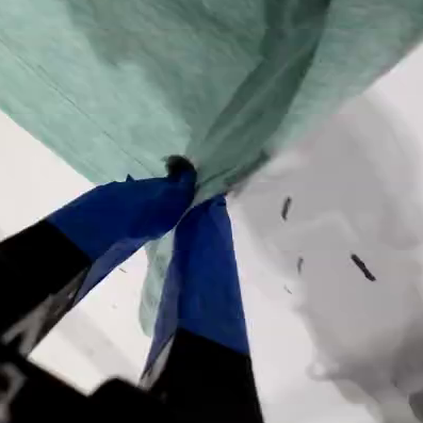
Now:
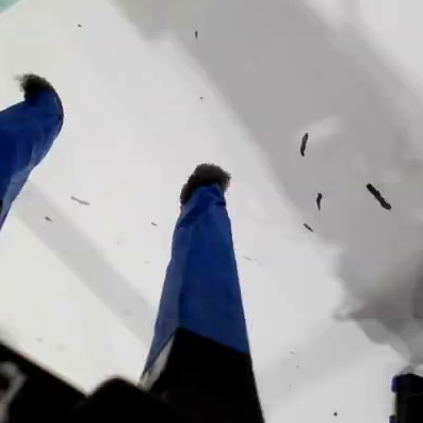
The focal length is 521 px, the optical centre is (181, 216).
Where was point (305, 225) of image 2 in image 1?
[285, 288]
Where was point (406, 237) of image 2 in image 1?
[390, 308]
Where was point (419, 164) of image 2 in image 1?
[410, 241]
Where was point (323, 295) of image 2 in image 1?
[298, 354]
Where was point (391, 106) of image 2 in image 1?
[385, 181]
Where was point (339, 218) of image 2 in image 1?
[320, 284]
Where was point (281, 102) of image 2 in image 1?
[266, 166]
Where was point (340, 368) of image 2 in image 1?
[311, 421]
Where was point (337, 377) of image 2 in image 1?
out of view
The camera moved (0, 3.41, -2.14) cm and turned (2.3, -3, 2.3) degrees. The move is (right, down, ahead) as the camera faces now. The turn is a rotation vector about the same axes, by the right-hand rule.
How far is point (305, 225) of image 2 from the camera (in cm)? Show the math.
Same point in image 1: (285, 288)
Lens distortion: small
With the camera's turn undone = (285, 288) rotated by (-2.3, 3, -2.3) degrees = (318, 306)
Shift in y = 306 − 225 = 81 px
Pixels from centre = 306 − 216 = 90 px
Depth = (focal length × move down − pixels from centre × move ahead) / shift = (521 × 3.41 − 90 × (-2.14)) / 81 = (1776.61 − (-192.6)) / 81 = 1969.21 / 81 = 24.3 cm
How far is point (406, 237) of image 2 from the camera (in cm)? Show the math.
Same point in image 1: (390, 308)
Lens distortion: small
With the camera's turn undone = (390, 308) rotated by (-2.3, 3, -2.3) degrees = (428, 323)
Shift in y = 323 − 237 = 86 px
Pixels from centre = 323 − 216 = 107 px
Depth = (focal length × move down − pixels from centre × move ahead) / shift = (521 × 3.41 − 107 × (-2.14)) / 86 = (1776.61 − (-228.98)) / 86 = 2005.59 / 86 = 23.3 cm
